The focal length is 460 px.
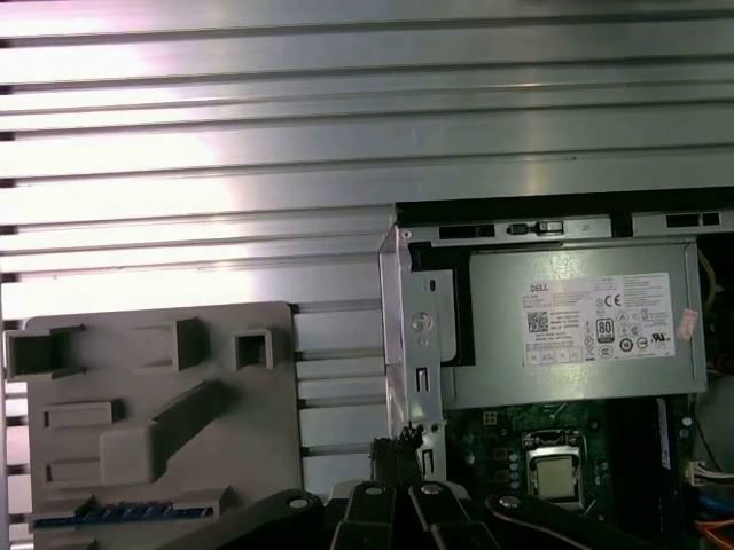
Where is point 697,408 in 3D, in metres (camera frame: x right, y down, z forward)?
(0.283, 0.108, 0.382)

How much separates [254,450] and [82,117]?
1.038 ft

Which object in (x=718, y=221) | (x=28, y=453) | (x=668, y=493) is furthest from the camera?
(x=28, y=453)

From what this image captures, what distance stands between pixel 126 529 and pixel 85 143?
1.059ft

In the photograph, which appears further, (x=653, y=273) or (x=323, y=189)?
(x=323, y=189)

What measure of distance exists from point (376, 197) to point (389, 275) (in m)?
0.067

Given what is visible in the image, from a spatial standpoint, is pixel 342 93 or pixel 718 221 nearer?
pixel 718 221

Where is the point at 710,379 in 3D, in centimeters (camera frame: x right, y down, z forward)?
(29.5, 8.4, 38.4)

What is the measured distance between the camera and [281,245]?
0.381 meters

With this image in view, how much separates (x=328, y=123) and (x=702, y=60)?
33.2 centimetres

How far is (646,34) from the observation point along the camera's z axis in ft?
1.289

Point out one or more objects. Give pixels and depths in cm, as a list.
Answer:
- thin blue strip (109, 518): 34.3 cm
- grey fixture (264, 435): 37.0 cm

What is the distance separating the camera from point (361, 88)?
386 millimetres

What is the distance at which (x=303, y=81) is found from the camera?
1.265ft

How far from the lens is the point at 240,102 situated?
38.5 cm

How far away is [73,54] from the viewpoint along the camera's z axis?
0.383 metres

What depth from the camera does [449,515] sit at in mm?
105

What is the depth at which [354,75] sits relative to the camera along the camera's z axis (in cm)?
38.6
